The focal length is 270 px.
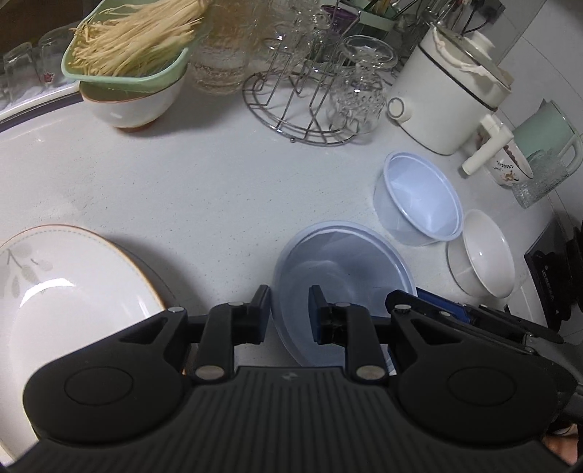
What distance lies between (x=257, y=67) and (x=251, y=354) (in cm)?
34.0

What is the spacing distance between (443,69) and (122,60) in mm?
390

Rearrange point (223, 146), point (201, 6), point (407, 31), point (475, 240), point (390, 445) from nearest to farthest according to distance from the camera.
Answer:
point (390, 445) < point (201, 6) < point (223, 146) < point (475, 240) < point (407, 31)

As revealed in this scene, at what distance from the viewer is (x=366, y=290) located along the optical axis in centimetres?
21.2

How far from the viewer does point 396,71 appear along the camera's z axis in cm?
53.5

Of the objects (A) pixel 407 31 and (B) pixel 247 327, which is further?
(A) pixel 407 31

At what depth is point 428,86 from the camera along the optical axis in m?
0.328

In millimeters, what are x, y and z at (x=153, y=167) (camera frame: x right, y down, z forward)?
(-133, -59, 236)

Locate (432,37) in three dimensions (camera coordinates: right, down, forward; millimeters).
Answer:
(210, -284, 290)

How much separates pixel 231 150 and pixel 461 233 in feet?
0.874

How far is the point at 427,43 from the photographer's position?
0.305 m

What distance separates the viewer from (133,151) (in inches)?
9.36

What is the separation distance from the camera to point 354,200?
0.961 ft

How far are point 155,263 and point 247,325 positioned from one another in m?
0.133

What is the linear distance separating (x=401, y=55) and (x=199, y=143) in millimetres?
555

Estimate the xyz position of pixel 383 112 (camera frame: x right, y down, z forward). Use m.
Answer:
(0.153, -0.194, 0.411)

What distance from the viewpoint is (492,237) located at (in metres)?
0.300

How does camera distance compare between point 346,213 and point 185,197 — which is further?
point 346,213

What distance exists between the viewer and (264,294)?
131 millimetres

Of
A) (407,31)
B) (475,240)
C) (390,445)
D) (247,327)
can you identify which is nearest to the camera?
(390,445)

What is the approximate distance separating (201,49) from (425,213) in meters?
0.339

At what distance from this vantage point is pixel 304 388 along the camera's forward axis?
0.055 metres

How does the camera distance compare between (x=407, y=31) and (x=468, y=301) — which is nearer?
(x=468, y=301)
